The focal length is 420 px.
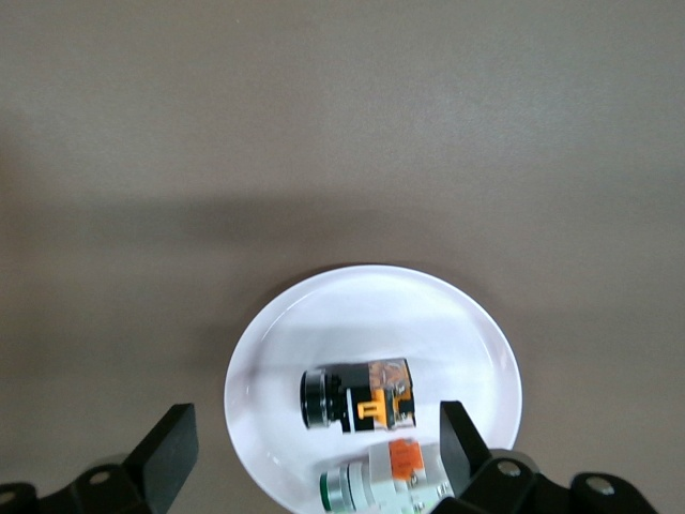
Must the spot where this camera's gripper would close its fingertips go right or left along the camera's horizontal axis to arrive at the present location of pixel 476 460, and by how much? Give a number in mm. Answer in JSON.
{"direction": "right", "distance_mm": 47}

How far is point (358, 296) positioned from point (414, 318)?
0.038 metres

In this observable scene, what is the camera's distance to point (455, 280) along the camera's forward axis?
25.8 cm

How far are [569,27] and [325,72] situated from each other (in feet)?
0.449

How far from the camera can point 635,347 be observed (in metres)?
0.263

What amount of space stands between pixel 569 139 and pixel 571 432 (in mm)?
191

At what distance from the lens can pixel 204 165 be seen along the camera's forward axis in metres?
0.248

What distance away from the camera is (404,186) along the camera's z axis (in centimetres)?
24.7

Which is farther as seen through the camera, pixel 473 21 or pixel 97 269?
pixel 97 269

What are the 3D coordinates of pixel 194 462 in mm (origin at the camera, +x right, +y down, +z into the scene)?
(-54, 73, 147)

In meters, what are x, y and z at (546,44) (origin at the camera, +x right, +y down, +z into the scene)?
(0.112, -0.119, 0.228)

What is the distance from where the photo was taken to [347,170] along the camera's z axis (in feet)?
0.808

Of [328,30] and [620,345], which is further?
[620,345]

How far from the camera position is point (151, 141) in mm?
247

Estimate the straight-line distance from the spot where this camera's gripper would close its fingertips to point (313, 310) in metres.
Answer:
0.099

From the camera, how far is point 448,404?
14.2cm

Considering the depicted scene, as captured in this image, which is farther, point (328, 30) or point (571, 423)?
point (571, 423)

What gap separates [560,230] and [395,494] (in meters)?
0.187

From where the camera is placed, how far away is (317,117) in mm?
241

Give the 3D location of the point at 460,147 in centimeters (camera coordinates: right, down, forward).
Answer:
(6.8, -6.5, 24.1)

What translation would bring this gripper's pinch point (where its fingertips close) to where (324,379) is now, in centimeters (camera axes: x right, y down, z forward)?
(-0.1, 1.3, 8.4)

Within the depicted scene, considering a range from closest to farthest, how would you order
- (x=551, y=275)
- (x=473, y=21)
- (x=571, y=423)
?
1. (x=473, y=21)
2. (x=551, y=275)
3. (x=571, y=423)

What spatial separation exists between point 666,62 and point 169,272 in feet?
1.033

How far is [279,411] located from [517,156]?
0.717 feet

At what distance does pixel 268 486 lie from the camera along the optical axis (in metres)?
0.272

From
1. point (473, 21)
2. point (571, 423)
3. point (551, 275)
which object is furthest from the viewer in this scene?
point (571, 423)

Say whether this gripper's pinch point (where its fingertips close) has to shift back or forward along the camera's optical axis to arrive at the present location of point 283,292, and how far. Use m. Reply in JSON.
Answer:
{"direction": "forward", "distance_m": 0.081}
